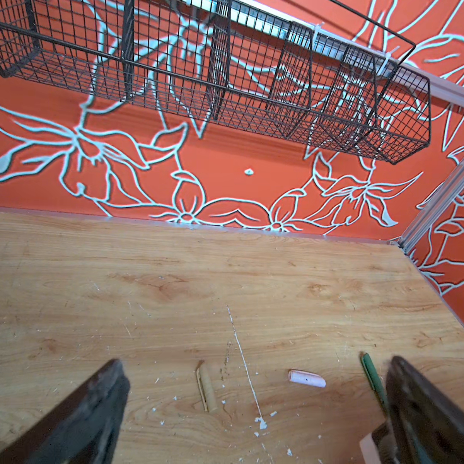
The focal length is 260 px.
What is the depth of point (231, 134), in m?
0.515
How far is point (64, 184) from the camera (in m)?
0.499
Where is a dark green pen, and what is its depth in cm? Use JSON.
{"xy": [372, 377], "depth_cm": 43.8}
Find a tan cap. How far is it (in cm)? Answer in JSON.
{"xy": [207, 388], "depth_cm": 35.7}
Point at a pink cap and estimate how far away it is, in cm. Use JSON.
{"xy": [306, 378], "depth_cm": 40.2}
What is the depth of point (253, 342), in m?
0.430
